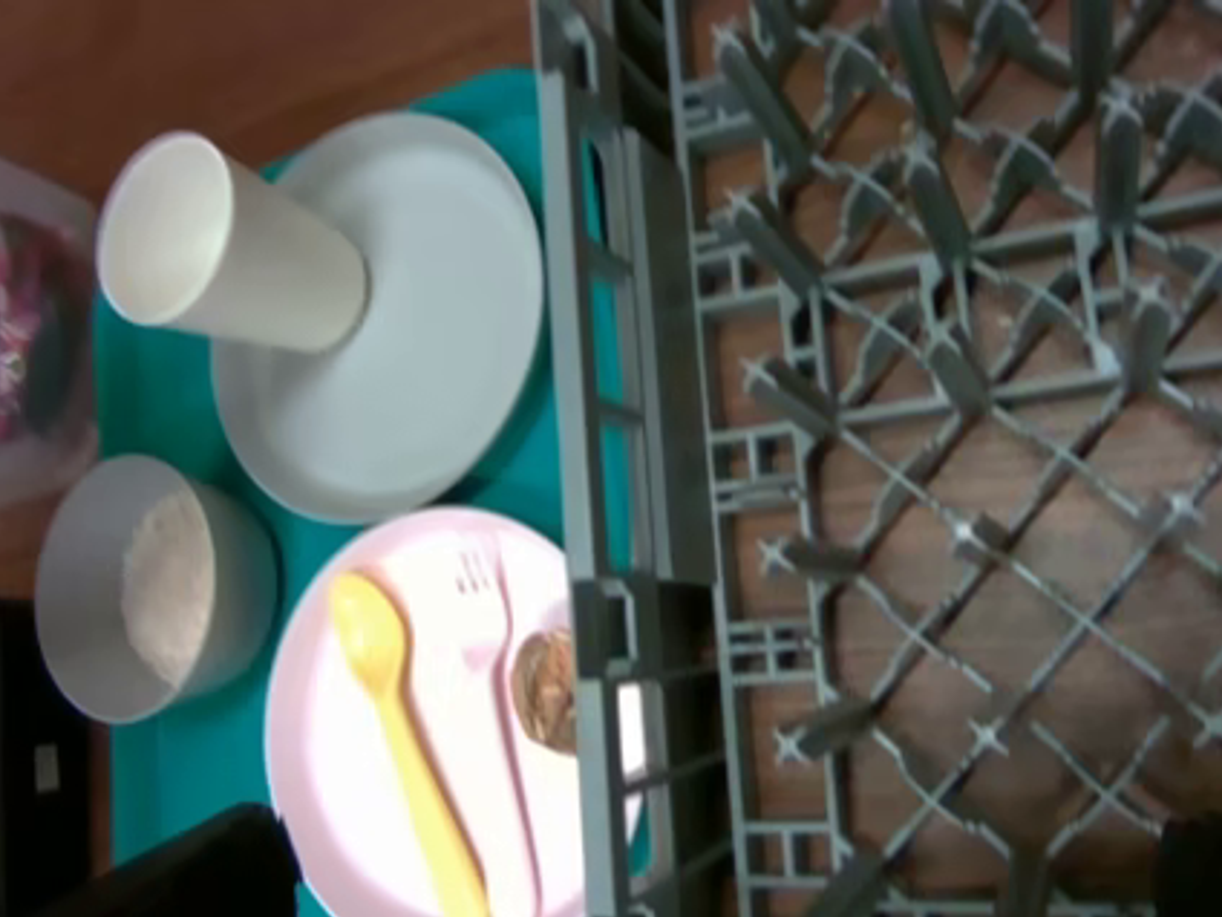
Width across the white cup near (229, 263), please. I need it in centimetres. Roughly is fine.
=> 7 cm
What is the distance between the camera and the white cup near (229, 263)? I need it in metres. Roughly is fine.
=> 0.36 m
